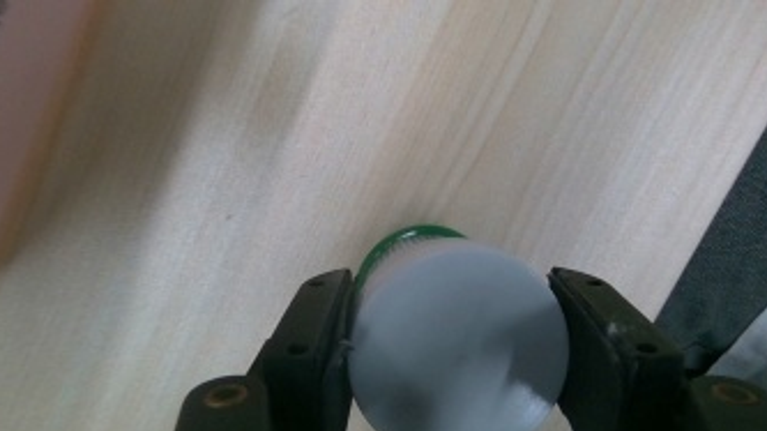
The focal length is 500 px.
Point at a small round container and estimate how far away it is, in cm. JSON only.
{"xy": [459, 358], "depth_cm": 8.7}
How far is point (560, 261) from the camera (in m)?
0.164
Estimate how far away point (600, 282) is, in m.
0.096
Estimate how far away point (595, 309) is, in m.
0.085
